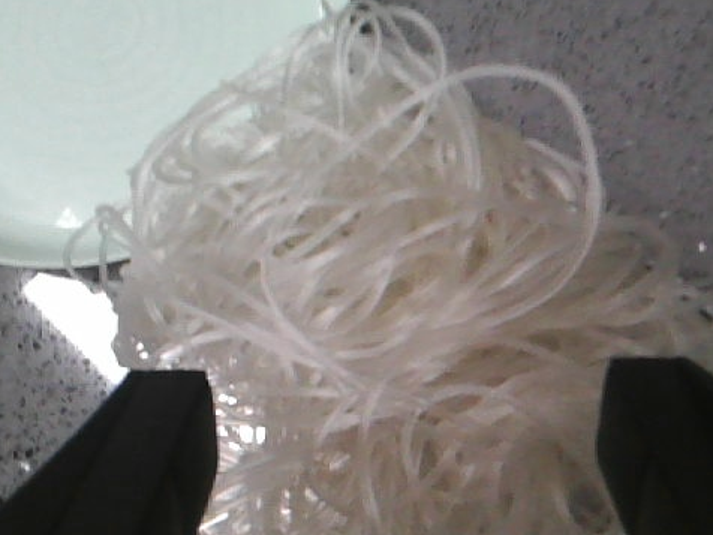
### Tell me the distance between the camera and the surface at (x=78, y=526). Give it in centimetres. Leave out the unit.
7.5

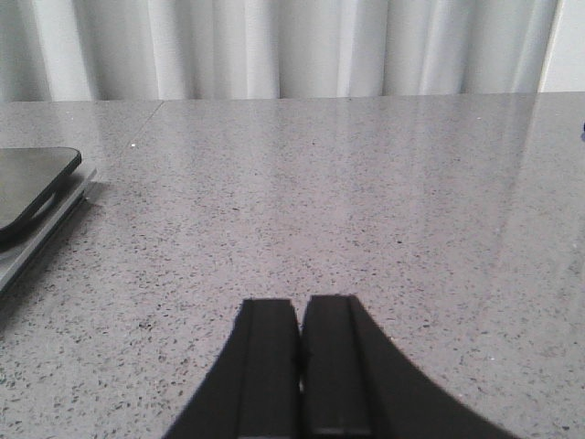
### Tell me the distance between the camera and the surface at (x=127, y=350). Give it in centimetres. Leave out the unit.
22.0

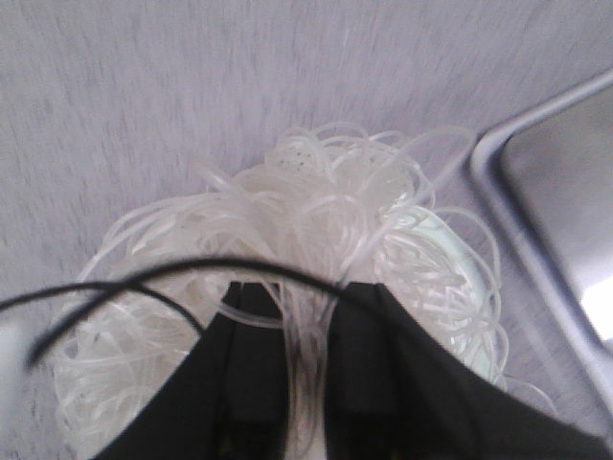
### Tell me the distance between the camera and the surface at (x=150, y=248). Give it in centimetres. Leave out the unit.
20.7

